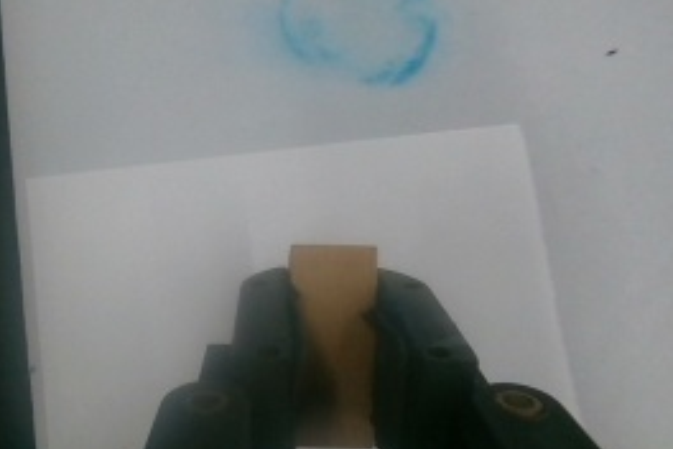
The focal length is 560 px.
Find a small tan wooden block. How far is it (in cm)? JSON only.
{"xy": [332, 269], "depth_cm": 10.5}
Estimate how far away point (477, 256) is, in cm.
15.9
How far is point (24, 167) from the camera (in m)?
0.154
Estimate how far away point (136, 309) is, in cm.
15.1
